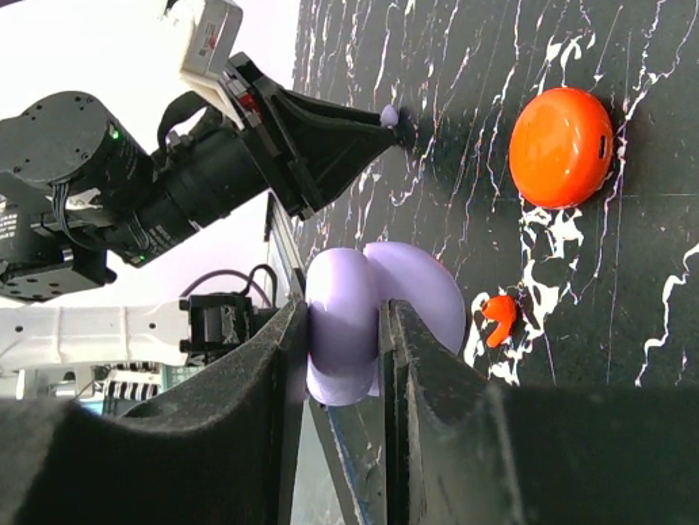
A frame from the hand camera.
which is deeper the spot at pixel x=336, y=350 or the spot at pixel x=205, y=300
The spot at pixel x=205, y=300
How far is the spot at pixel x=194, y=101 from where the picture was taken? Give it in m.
0.337m
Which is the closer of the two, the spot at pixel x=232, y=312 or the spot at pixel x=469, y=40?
The spot at pixel x=469, y=40
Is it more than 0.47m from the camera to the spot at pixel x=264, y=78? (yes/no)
No
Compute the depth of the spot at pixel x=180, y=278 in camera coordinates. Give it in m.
0.933m
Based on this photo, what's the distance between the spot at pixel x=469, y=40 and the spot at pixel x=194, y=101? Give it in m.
0.173m
